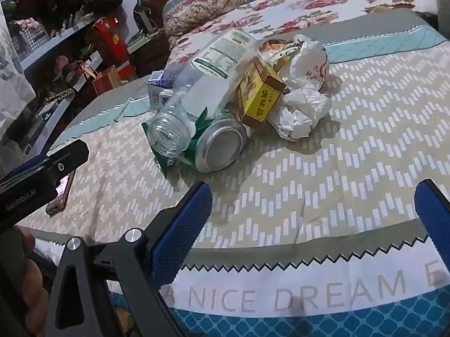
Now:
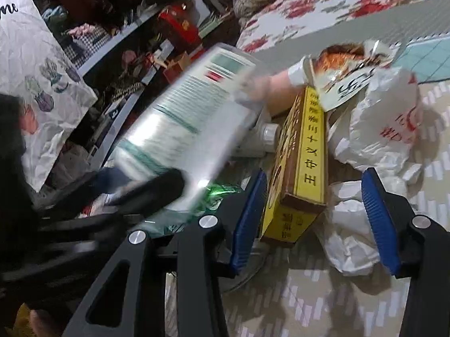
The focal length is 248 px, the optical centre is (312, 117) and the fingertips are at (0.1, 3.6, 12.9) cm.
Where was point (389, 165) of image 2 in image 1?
[311, 87]
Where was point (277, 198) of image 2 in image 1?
[258, 86]
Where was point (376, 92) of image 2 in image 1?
[305, 49]
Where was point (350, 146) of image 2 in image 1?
[289, 78]
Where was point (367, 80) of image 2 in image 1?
[298, 47]
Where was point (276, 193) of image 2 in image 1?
[256, 86]
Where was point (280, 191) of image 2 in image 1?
[261, 82]
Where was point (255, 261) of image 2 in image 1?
[235, 145]
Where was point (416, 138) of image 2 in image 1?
[325, 86]
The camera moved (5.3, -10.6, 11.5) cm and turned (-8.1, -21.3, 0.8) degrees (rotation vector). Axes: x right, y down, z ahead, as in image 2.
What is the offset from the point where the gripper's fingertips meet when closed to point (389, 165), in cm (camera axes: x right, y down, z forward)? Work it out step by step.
Match in image 1: (311, 87)
Lens distortion: small
With the camera's turn undone = (311, 87) rotated by (8.1, 21.3, -0.8) degrees = (408, 46)
Disparity in y = 46 - 165 = -119 px
Pixels from centre = 46 - 117 = -71 px
Depth = (focal length × move down - pixels from centre × move ahead) / disparity = (248 × (-10.6) - (-71) × 11.5) / (-119) = (-2628.8 - (-816.5)) / (-119) = -1812.3 / (-119) = 15.2 cm
Right of the camera ≈ 4.9 cm
Down from the camera ≈ 3.1 cm
From the fingertips = (right, down, depth) - fingertips = (4.9, 3.1, 15.2) - (0.1, 3.6, 12.9) = (4.8, -0.5, 2.3) cm
Between the fingers? no
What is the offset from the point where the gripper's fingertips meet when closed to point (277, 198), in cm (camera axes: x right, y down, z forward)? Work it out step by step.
Match in image 1: (258, 86)
Lens distortion: small
With the camera's turn undone = (258, 86) rotated by (8.1, 21.3, -0.8) degrees = (351, 50)
Disparity in y = 50 - 198 = -148 px
Pixels from centre = 50 - 117 = -67 px
Depth = (focal length × move down - pixels from centre × move ahead) / disparity = (248 × (-10.6) - (-67) × 11.5) / (-148) = (-2628.8 - (-770.5)) / (-148) = -1858.3 / (-148) = 12.6 cm
Right of the camera ≈ -1.9 cm
Down from the camera ≈ 4.3 cm
From the fingertips = (right, down, depth) - fingertips = (-1.9, 4.3, 12.6) - (0.1, 3.6, 12.9) = (-2.0, 0.7, -0.3) cm
Between the fingers? maybe
